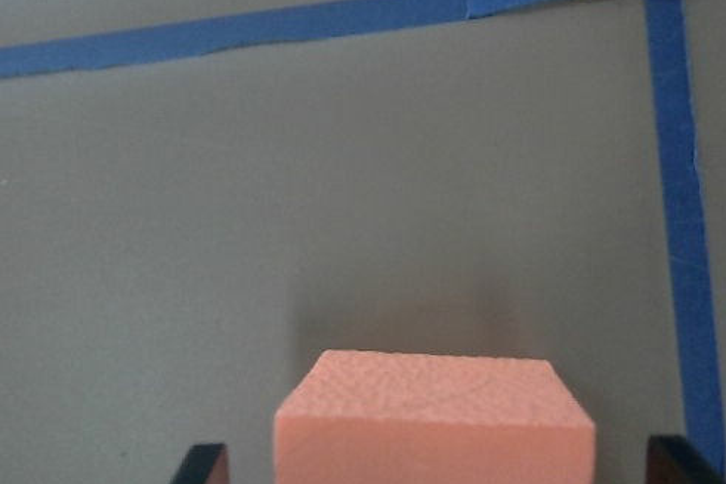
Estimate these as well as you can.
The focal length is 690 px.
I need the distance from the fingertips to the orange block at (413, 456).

42 millimetres

